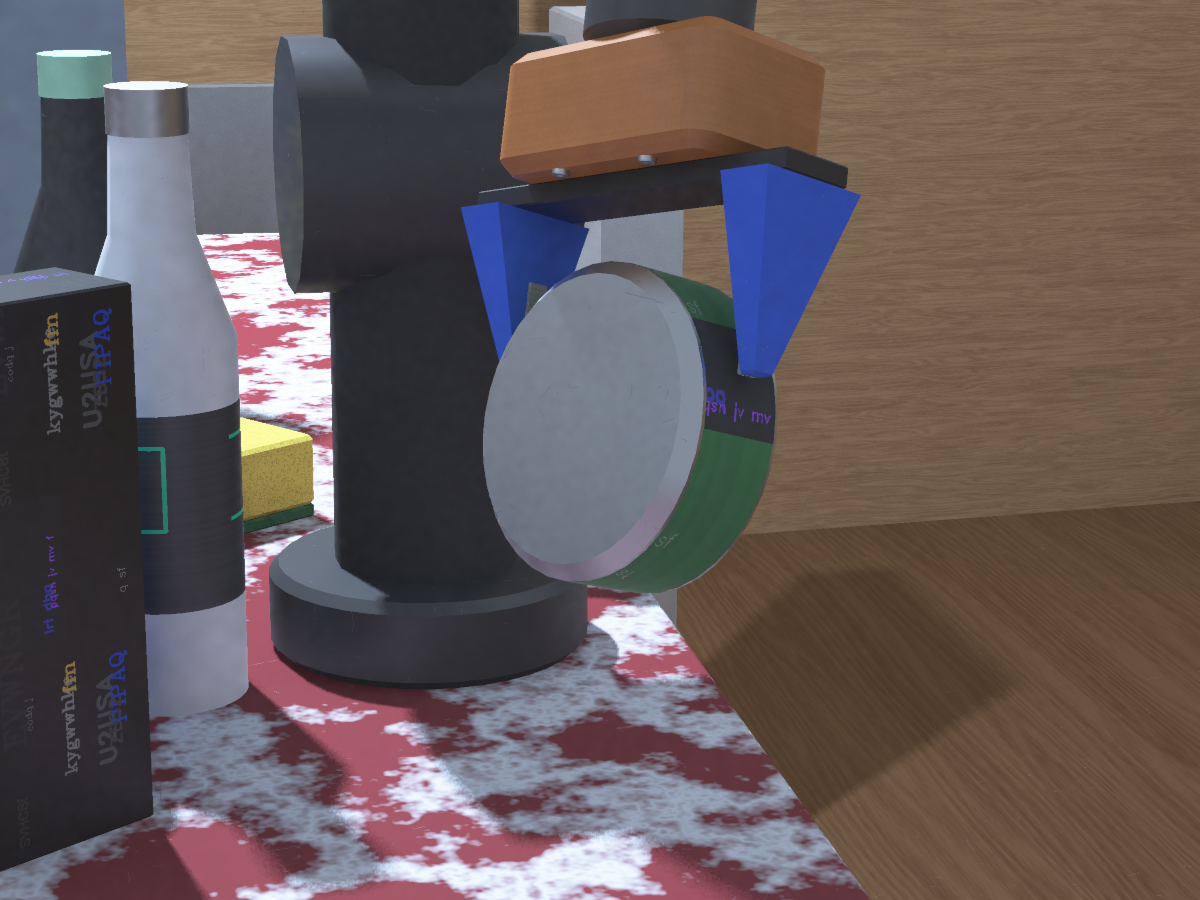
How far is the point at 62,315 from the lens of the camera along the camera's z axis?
736 millimetres

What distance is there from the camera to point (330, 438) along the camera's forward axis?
129.6cm

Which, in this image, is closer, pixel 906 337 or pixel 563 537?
pixel 563 537

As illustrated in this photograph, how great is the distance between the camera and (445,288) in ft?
2.967

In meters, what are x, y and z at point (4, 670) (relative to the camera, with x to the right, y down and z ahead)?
(-0.186, 0.069, 0.743)

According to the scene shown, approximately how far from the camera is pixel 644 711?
0.899 meters

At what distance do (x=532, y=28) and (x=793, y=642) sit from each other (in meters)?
1.074

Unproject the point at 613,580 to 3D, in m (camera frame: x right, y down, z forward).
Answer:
(0.003, 0.034, 0.615)

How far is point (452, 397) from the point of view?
91.6cm

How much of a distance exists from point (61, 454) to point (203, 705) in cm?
17.7

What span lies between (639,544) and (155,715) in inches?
13.64

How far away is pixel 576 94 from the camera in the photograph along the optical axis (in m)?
0.632

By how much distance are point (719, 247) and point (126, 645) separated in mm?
3280

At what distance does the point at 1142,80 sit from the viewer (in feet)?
13.612

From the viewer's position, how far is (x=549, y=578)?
0.942m

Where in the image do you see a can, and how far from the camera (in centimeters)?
(627,431), 60.6 centimeters

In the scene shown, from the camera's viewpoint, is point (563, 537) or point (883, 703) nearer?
point (563, 537)

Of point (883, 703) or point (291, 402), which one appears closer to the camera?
point (291, 402)
